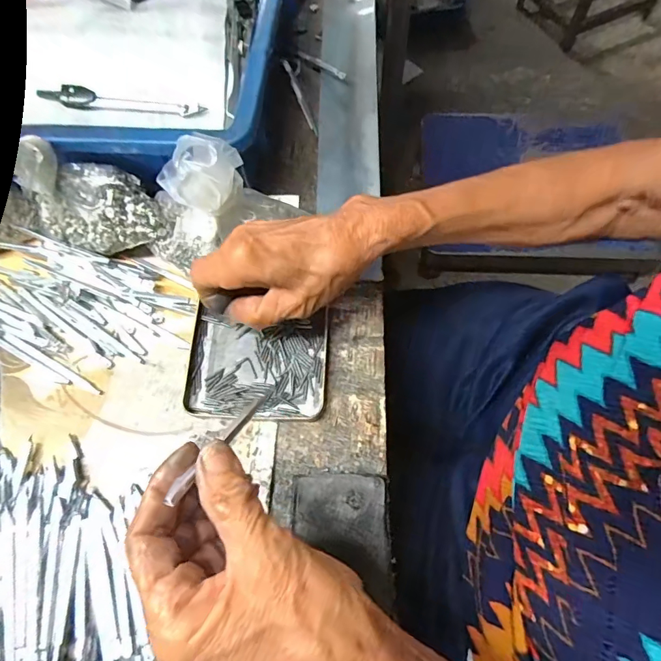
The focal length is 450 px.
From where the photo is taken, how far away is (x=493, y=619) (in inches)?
11.75

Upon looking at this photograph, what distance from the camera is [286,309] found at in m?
0.26

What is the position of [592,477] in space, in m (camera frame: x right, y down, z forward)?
(0.138, 0.078, 0.235)

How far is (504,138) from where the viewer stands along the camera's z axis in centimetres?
108.3

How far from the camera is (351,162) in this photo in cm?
38.2

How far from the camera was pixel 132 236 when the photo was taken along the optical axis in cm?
33.3

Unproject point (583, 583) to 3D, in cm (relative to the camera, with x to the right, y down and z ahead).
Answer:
(12.8, 12.8, 22.5)

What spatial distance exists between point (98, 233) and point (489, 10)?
5.250ft

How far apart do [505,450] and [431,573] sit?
0.12 m

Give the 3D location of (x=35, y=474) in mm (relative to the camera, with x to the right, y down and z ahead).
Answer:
(-192, 94, 290)

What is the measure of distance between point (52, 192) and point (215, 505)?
0.27 metres

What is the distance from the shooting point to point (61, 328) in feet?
1.10

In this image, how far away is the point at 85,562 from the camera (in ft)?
0.91

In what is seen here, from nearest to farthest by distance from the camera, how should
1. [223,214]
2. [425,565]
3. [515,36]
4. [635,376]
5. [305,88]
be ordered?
[635,376], [223,214], [425,565], [305,88], [515,36]

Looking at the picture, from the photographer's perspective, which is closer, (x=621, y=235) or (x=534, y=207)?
(x=534, y=207)

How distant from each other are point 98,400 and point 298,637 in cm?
23.2

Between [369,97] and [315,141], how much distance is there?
2.76 inches

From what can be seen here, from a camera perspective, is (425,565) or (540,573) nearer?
(540,573)

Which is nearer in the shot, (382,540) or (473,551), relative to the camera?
(382,540)

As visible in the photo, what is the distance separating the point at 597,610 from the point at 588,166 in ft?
0.85

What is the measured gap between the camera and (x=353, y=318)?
0.33 metres

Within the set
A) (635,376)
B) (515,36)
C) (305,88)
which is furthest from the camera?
(515,36)

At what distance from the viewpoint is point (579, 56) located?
4.586 feet
